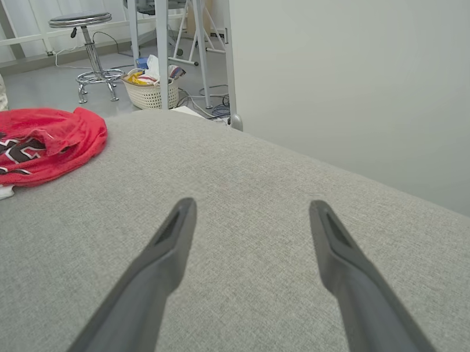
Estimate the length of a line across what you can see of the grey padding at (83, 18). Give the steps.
Physical span: about 31.4 cm
Endpoints: (49, 24), (111, 14)
Span in the image = sqrt((111 - 49)^2 + (24 - 14)^2) = 63 px
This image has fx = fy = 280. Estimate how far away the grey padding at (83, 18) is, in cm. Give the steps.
Distance from the camera = focal length * physical span / span in the image = 280 * 31.4 / 63 = 139.6 cm
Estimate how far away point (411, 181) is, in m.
0.49
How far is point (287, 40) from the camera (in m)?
0.55
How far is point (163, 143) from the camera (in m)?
0.39
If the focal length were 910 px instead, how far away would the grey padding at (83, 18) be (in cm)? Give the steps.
Distance from the camera = focal length * physical span / span in the image = 910 * 31.4 / 63 = 453.6 cm
